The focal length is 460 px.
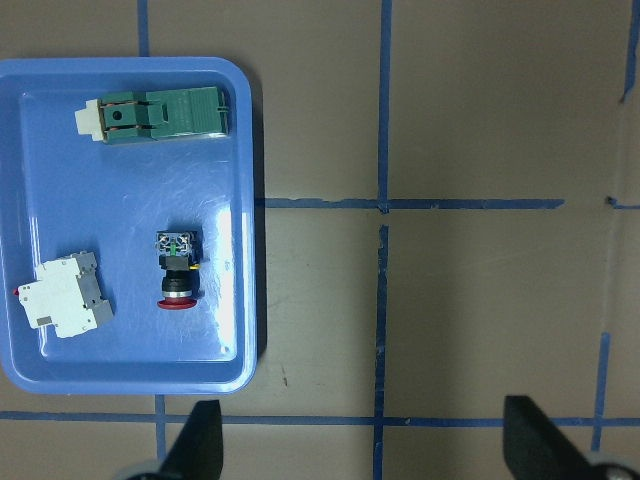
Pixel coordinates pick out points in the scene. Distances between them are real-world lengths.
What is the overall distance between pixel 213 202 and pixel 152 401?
9.08 inches

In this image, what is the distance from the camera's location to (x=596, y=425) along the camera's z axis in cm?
50.8

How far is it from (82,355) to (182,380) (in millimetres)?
117

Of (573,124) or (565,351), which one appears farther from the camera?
(565,351)

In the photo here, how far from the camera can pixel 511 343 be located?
497mm

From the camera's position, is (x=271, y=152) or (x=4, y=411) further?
(x=4, y=411)

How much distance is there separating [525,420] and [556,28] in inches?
17.73

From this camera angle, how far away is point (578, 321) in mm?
493

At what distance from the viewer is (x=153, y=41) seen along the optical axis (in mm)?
459

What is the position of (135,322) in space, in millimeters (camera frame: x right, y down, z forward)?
(-200, 86, 496)

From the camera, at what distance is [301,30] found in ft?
1.498

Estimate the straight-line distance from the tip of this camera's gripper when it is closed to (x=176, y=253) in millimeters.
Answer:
340

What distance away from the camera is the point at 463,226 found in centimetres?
48.1

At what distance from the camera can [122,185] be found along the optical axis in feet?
1.566

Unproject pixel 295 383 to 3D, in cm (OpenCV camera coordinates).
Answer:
(-3.0, 15.4, 50.4)

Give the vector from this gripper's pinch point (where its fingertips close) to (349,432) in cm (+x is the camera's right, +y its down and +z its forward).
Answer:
(1.7, 15.3, 35.1)

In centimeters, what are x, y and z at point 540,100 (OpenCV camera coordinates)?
(21.8, -14.1, 46.3)

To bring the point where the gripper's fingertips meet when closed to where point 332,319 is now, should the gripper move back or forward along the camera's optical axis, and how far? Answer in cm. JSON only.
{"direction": "forward", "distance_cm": 33.5}

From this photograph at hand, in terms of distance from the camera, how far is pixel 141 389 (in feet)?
1.588

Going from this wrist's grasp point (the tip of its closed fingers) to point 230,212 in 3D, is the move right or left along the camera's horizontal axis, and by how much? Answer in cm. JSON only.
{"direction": "left", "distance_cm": 10.8}

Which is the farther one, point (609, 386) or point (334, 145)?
point (609, 386)

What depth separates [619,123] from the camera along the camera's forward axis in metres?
0.466

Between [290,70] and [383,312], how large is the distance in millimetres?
266

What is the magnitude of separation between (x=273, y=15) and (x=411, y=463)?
49.5 centimetres

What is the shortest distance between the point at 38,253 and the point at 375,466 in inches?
16.95
